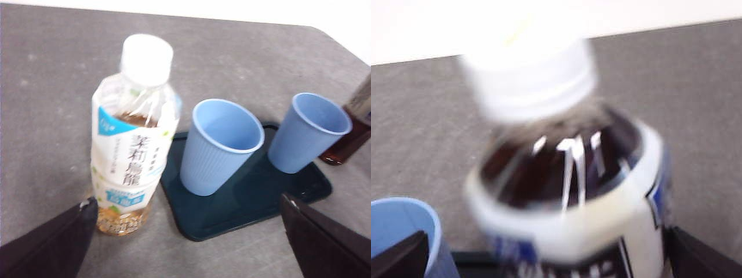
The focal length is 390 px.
Right now, the upright dark tea bottle at (567, 202) is 34 millimetres from the gripper tips.
